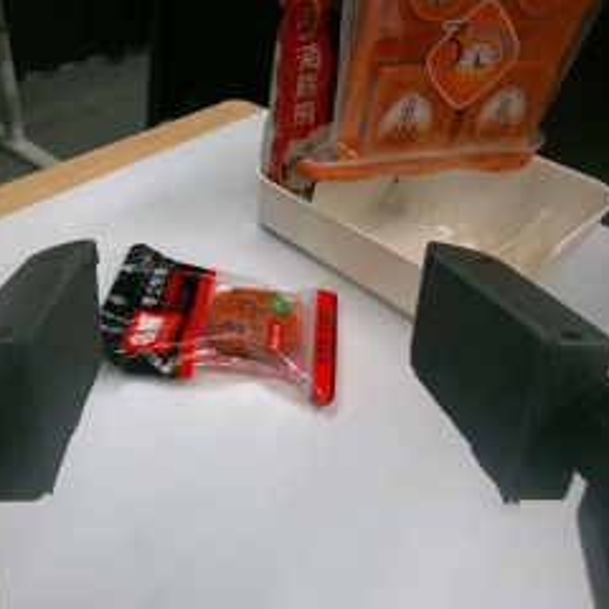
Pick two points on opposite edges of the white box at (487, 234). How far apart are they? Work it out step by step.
Physical span ≈ 19.9 cm
Edges: (299, 247), (593, 228)
Apparent span = √((593 − 299)² + (247 − 228)²) = 295 px
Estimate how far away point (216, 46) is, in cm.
147.7
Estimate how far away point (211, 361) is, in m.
0.339
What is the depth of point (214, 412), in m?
0.325
